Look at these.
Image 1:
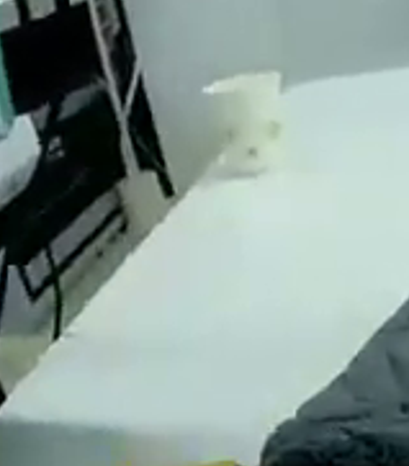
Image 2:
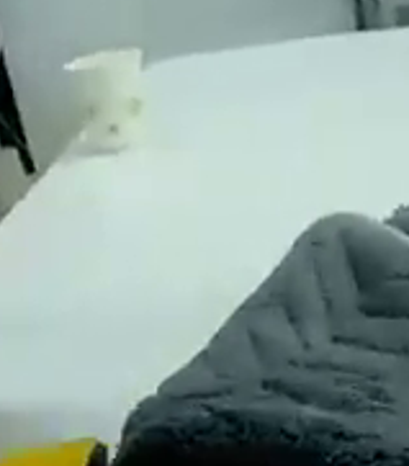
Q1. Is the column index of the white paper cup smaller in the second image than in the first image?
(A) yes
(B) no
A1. A

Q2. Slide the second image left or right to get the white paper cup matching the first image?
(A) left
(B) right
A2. B

